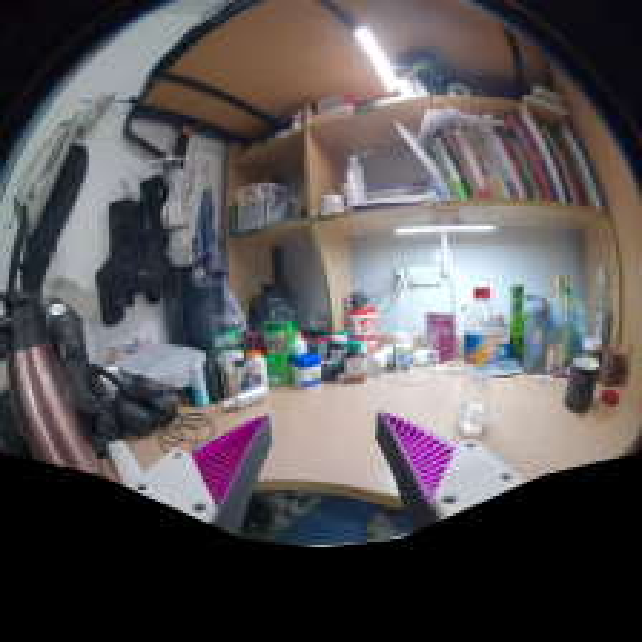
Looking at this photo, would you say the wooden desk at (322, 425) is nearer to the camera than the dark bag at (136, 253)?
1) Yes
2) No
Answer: 1)
